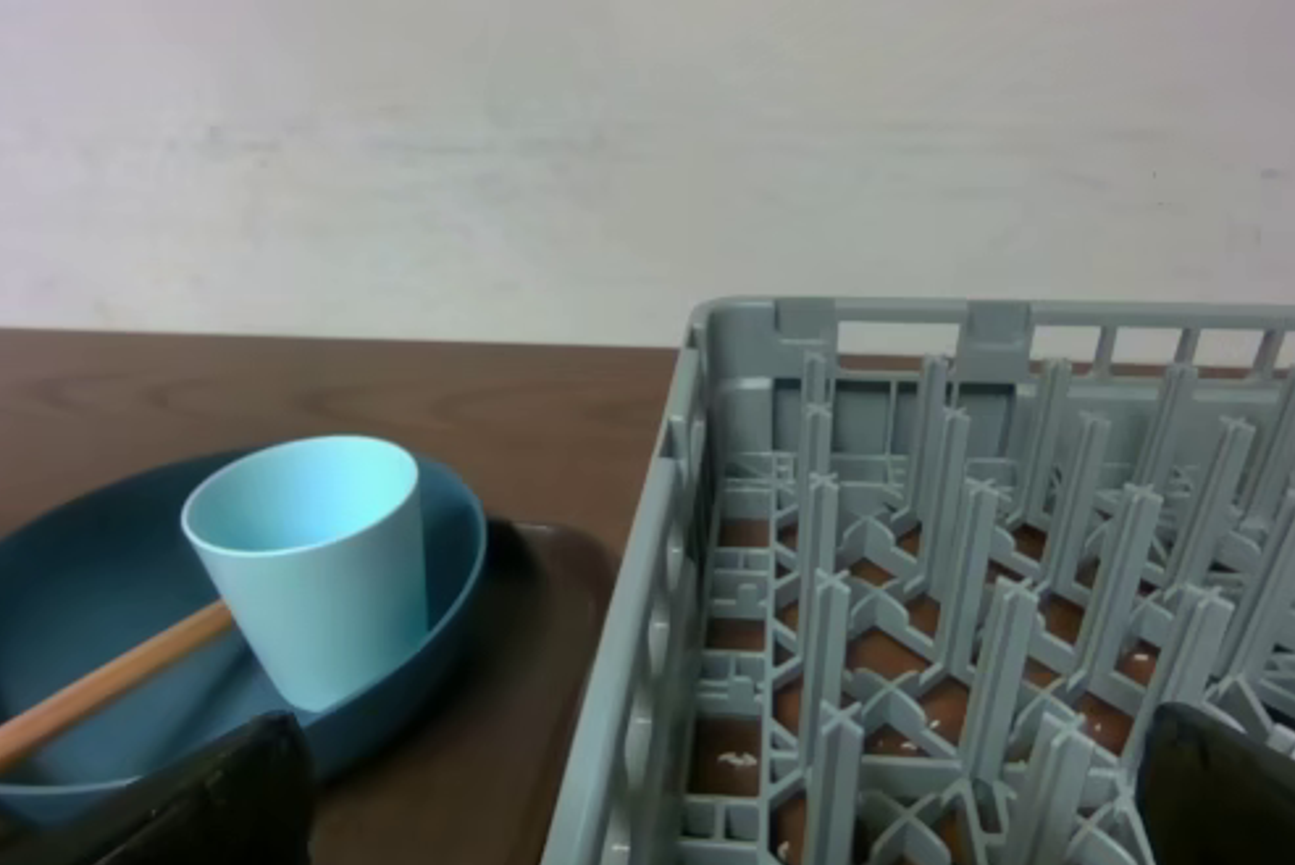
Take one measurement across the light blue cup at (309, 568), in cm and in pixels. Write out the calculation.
Real size ≈ 6.7 cm
Edges: (233, 612), (418, 506)
Apparent size = √((418 − 233)² + (612 − 506)²) = 213 px
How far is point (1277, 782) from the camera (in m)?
0.074
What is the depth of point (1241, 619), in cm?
29.7
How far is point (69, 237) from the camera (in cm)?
62.8
